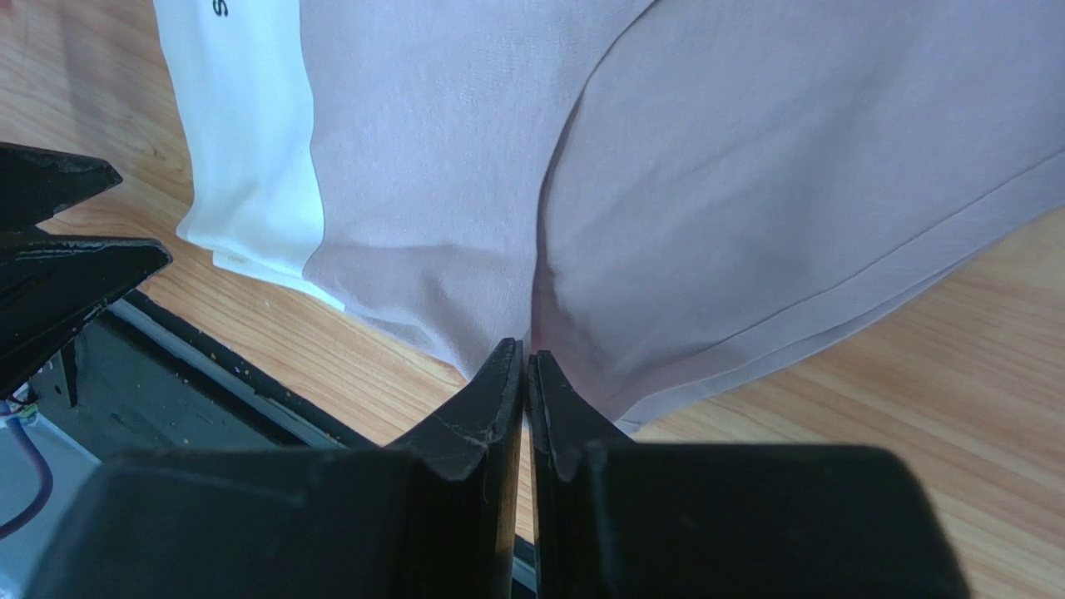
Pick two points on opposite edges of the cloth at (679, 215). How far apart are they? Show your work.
Real span ≈ 27.1 cm
Edges: (188, 215), (1039, 215)
Span in pixels = 1039 - 188 = 851 px
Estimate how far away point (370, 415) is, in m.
0.224
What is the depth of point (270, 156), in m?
0.191
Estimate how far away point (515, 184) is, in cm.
15.1
